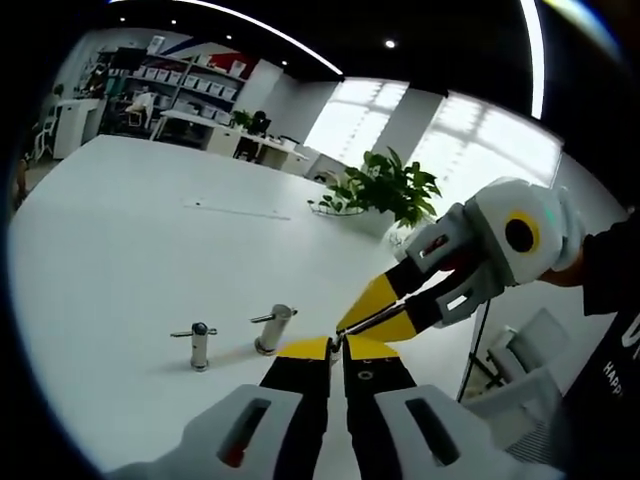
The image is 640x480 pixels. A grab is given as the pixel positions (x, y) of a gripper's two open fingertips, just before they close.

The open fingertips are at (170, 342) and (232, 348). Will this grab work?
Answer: Yes

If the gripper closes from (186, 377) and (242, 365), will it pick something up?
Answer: No

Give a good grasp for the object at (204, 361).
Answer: [[170, 331], [233, 362]]

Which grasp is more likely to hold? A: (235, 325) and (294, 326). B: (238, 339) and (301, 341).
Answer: A

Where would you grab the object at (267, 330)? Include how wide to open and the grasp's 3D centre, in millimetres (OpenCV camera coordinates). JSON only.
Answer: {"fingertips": [[269, 307], [276, 355]], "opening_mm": 62, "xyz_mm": [-62, 88, 197]}

